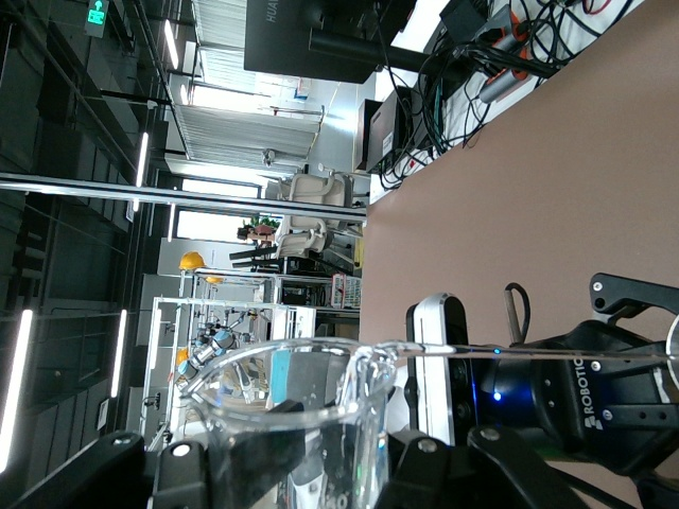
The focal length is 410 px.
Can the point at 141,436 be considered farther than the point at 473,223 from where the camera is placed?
No

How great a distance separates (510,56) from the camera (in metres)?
0.619

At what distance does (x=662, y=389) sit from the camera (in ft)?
0.563

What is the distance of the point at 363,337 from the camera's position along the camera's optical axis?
1.369 meters

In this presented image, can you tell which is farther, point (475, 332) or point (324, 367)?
point (475, 332)

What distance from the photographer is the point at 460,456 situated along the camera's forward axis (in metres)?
0.107

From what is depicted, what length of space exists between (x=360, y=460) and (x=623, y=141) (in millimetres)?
513

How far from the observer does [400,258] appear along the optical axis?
1.103 m

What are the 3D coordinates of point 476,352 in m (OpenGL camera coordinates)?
(0.069, -0.049, -0.209)

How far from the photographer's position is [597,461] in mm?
197

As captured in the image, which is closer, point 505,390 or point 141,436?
point 141,436

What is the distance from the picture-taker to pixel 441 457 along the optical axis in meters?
0.104

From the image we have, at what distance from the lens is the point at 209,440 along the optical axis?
4.19 inches

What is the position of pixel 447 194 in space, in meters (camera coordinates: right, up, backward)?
(0.223, 0.131, -0.871)

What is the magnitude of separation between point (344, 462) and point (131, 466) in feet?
0.173

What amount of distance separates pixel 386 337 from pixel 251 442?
107.6cm

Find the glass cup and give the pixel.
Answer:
(308, 415)

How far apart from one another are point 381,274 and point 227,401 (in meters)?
1.116
